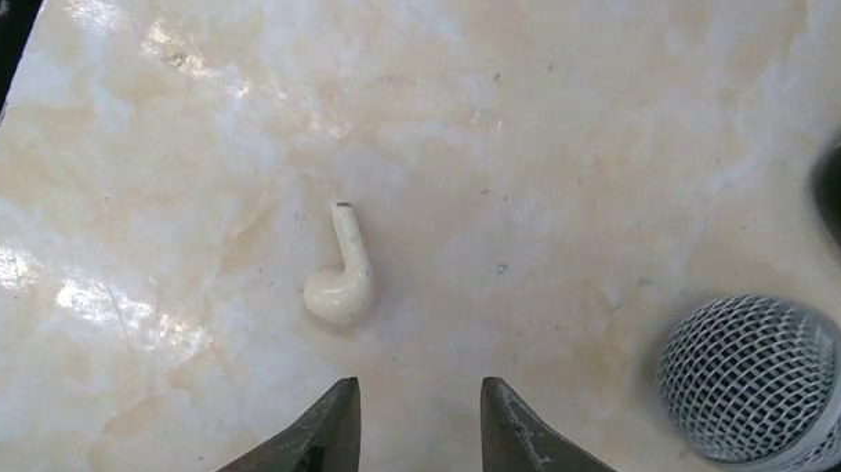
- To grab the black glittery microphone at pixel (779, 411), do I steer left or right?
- Right
